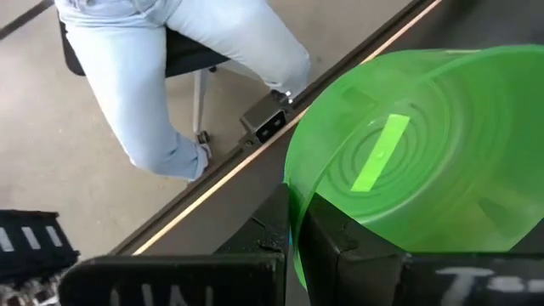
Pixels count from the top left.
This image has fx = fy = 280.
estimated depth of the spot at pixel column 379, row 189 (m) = 0.152
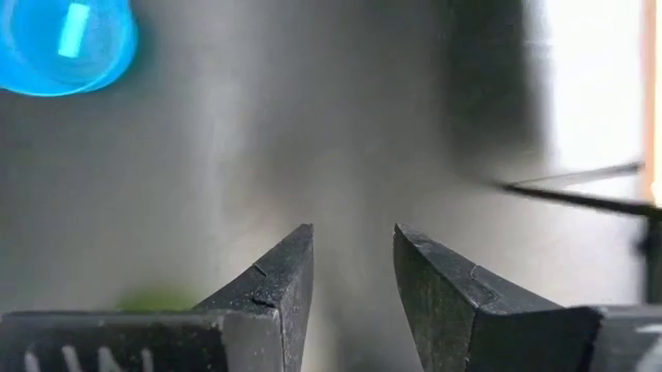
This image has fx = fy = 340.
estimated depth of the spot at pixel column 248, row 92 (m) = 0.314
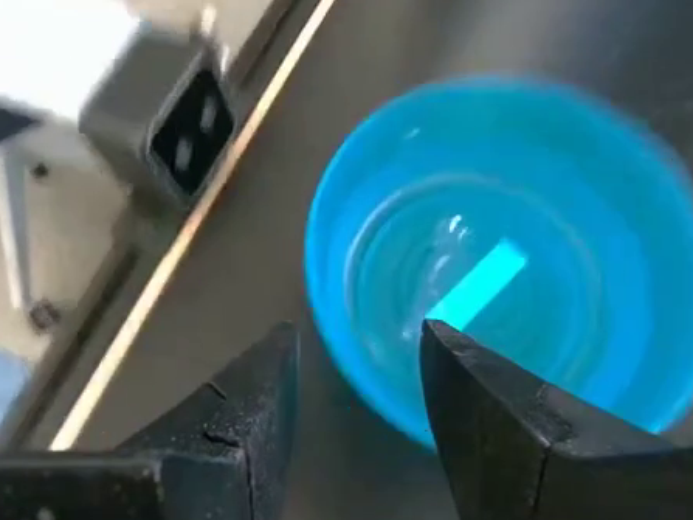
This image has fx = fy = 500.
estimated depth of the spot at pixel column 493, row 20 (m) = 0.239
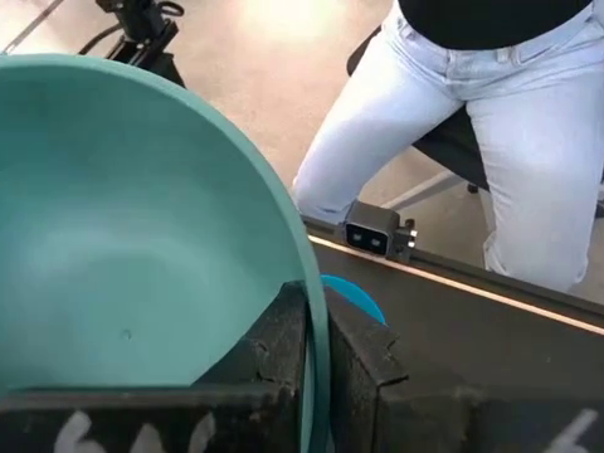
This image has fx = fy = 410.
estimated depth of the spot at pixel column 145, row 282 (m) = 0.145
